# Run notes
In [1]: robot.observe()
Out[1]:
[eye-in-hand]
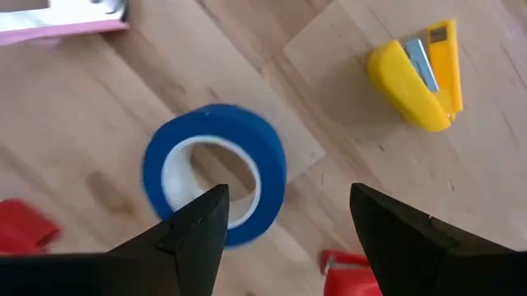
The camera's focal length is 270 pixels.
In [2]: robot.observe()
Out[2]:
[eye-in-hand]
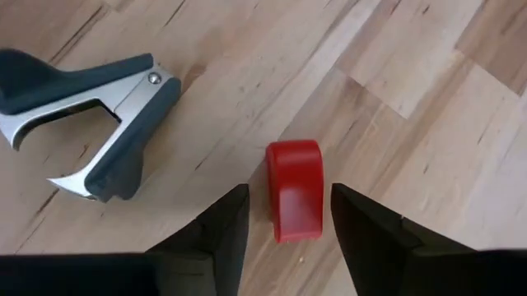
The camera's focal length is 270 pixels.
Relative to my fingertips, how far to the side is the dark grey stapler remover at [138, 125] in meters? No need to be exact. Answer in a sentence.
The lateral move that lines the hand up with the dark grey stapler remover at [138, 125] is 0.06 meters left.

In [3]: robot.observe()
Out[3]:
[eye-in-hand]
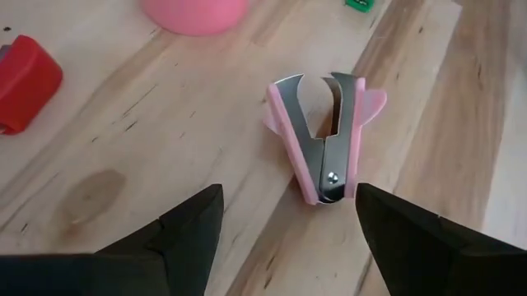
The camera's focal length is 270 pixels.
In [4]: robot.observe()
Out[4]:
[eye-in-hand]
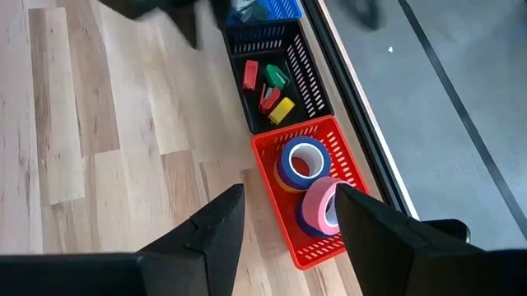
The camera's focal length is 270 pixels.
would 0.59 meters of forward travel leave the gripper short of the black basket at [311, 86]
No.

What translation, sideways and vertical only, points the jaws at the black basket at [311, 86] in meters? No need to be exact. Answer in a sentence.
Aiming the tool tip at the black basket at [311, 86] without moving forward requires 0.05 meters right and 0.01 meters up.

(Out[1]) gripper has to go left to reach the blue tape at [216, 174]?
Yes.

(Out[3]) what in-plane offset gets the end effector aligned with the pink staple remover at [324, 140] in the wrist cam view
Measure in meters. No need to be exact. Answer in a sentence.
In the plane at right angles to the fingers, the tool must move to align with the pink staple remover at [324, 140] by 0.01 meters right and 0.02 meters up.

